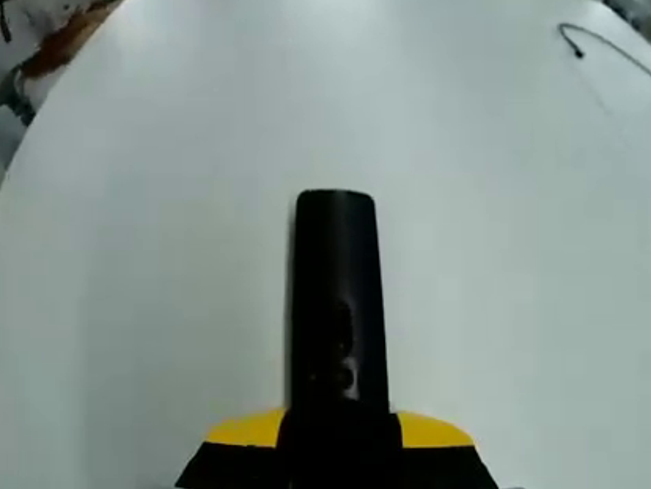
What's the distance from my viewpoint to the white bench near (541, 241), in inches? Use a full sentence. The white bench near (541, 241) has a depth from the camera of 6.2 in.
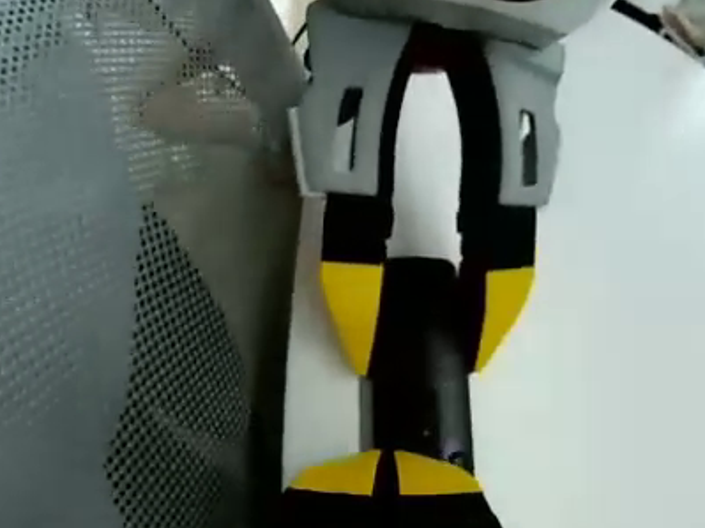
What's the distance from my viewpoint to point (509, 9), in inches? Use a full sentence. Point (509, 9) has a depth from the camera of 3.0 in.
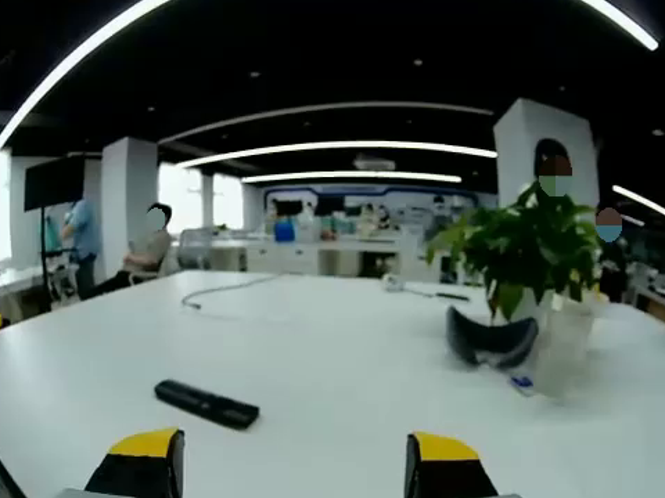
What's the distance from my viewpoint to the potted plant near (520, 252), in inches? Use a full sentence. The potted plant near (520, 252) has a depth from the camera of 16.5 in.
